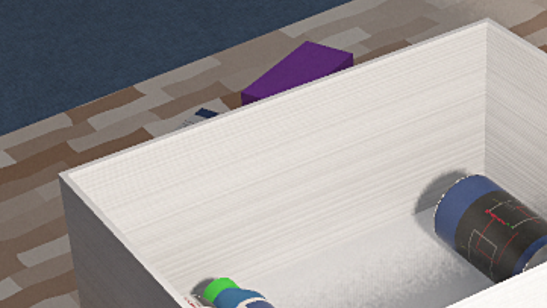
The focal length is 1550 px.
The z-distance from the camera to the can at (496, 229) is 1.24 m.
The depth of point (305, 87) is 1.23 m.
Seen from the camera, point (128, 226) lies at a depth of 1.20 m.
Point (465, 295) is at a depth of 1.27 m.
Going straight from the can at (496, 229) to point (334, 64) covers 0.29 m.
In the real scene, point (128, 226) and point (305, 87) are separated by 0.18 m, point to point.
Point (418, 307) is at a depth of 1.26 m.
